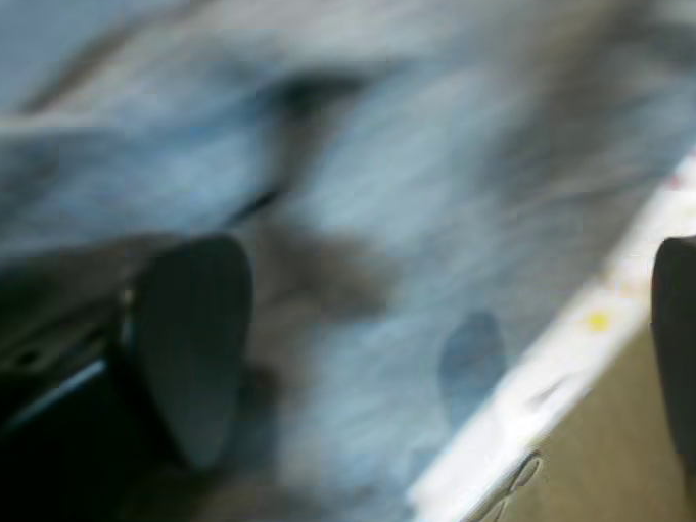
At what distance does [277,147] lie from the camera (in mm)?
153

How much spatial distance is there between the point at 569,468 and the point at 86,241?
1.42m

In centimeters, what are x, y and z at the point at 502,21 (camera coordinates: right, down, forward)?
(4.7, -7.2, 16.7)

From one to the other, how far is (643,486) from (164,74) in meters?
1.64

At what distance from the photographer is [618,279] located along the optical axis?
21.7 centimetres

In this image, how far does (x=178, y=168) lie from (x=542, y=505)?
1.41 metres

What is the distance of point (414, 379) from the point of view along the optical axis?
196 mm

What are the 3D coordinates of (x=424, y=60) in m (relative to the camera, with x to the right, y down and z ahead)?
(0.022, -0.056, 0.159)

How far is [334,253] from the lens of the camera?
0.17m

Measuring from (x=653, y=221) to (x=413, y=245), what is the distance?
11.6 cm

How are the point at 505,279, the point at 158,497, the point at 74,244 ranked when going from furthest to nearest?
the point at 505,279, the point at 158,497, the point at 74,244

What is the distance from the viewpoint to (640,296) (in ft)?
0.72

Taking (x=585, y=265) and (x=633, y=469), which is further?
(x=633, y=469)

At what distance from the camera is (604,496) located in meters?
1.34

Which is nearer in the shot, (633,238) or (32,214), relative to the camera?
(32,214)

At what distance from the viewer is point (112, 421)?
7.4 cm

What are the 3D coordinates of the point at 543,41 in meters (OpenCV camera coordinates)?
(0.064, -0.072, 0.178)

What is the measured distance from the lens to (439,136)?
0.17 m

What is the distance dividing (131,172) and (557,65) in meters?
0.14

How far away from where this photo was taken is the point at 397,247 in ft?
0.60

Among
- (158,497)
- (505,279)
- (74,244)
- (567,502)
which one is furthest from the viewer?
(567,502)

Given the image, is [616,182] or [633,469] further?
[633,469]

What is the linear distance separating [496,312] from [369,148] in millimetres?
81
